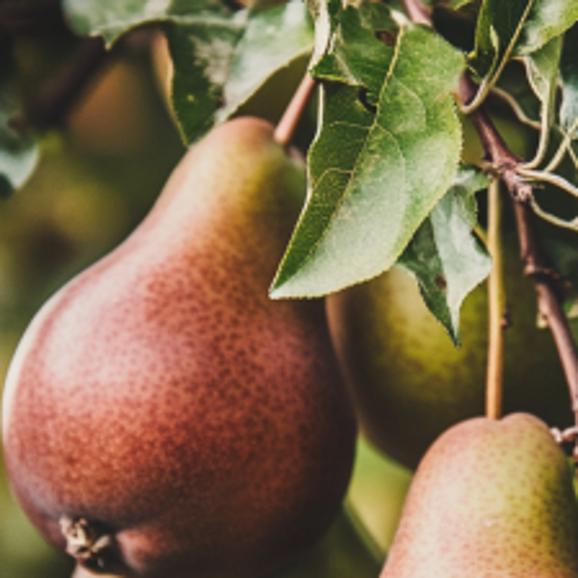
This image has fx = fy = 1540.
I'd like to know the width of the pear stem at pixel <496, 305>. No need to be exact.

3mm

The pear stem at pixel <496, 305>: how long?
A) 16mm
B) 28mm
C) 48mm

C

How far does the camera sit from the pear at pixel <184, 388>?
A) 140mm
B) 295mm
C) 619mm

B

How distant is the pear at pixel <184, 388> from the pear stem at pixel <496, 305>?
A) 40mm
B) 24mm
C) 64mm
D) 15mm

C

